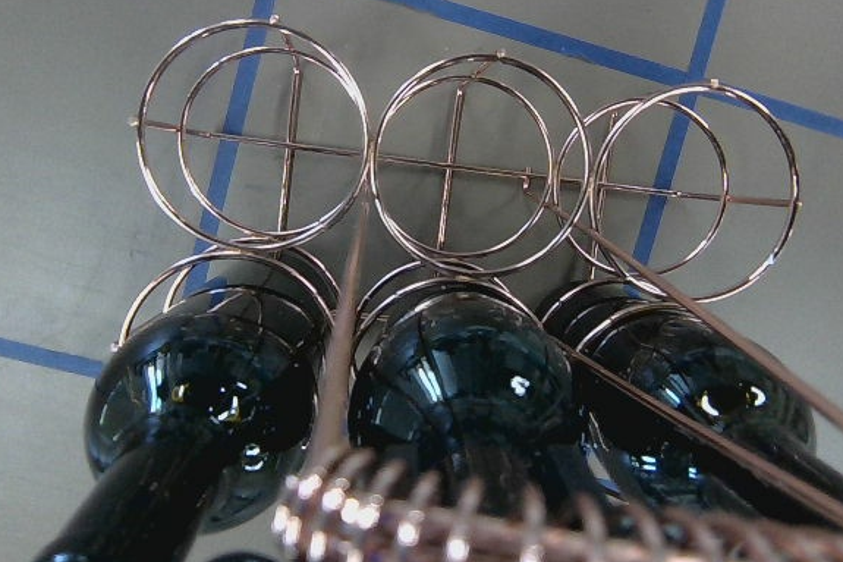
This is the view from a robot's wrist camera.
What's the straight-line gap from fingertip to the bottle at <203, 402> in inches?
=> 3.5 inches
